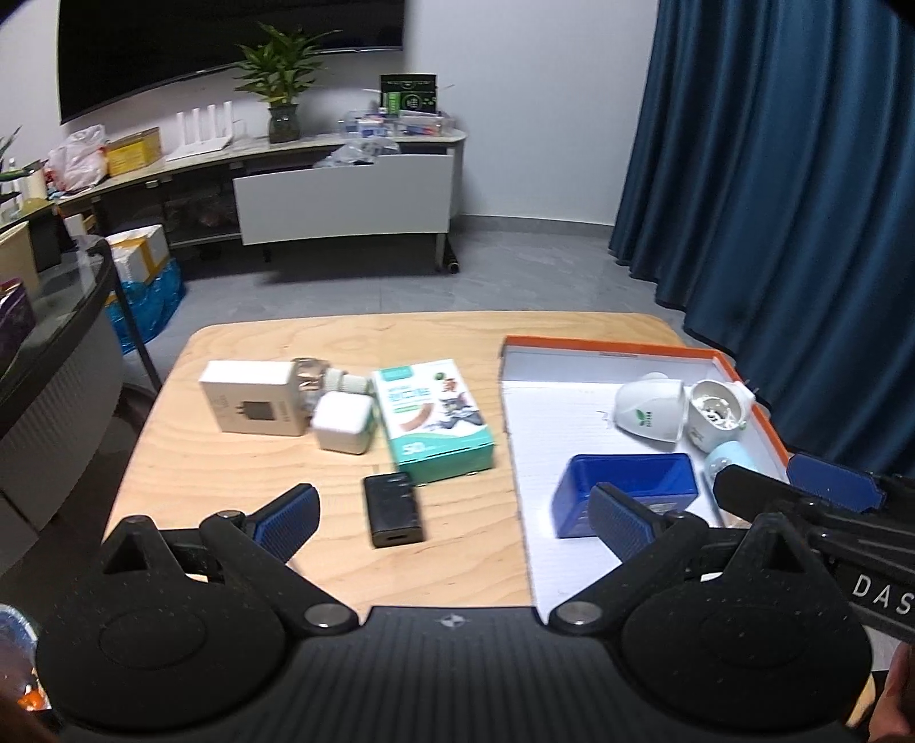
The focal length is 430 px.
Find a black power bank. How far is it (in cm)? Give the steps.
Location: (395, 509)
Opposite edges: (366, 513), (418, 505)
Span in the image = √((418 - 366)² + (513 - 505)²) = 53 px
True span ≈ 3.3 cm
Depth = focal length · true span / span in the image = 430 · 3.3 / 53 = 26.8 cm
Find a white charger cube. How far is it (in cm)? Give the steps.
Location: (343, 423)
Opposite edges: (341, 453), (346, 393)
Span in the image = √((346 - 341)² + (453 - 393)²) = 60 px
True span ≈ 4.5 cm
Depth = focal length · true span / span in the image = 430 · 4.5 / 60 = 32.2 cm
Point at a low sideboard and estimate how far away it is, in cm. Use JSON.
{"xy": [343, 194], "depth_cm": 100.8}
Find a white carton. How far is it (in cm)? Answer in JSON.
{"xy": [252, 402], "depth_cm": 29.2}
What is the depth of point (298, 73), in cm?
92.6
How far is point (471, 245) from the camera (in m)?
1.520
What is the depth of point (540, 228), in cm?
163.9
